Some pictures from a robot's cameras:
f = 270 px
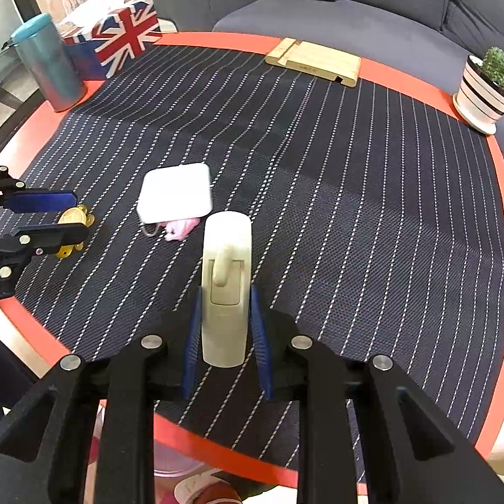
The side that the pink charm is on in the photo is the left.
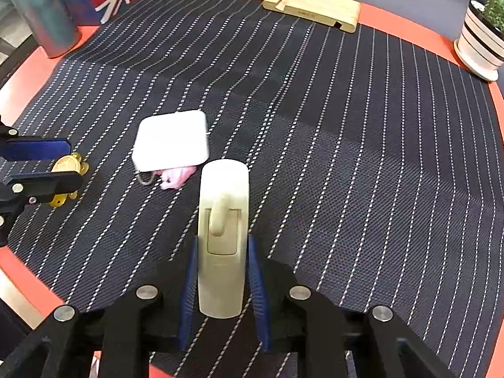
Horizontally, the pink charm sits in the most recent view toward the left.
